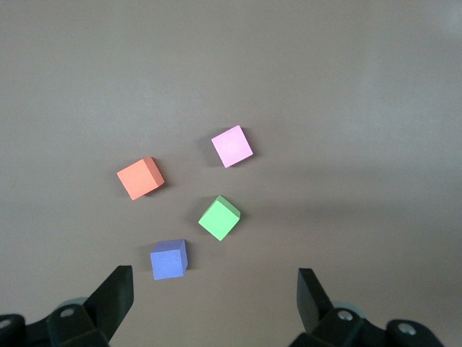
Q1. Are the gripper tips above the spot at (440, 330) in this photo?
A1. Yes.

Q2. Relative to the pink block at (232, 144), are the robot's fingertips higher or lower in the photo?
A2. In the photo, the robot's fingertips appear lower than the pink block at (232, 144).

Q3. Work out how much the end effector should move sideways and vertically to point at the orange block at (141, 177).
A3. The move is 16.9cm left and 2.7cm up.

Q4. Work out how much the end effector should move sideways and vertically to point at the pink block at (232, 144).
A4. The move is 0.7cm right and 9.0cm up.

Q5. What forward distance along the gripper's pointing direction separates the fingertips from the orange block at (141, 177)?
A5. 38.7cm more.

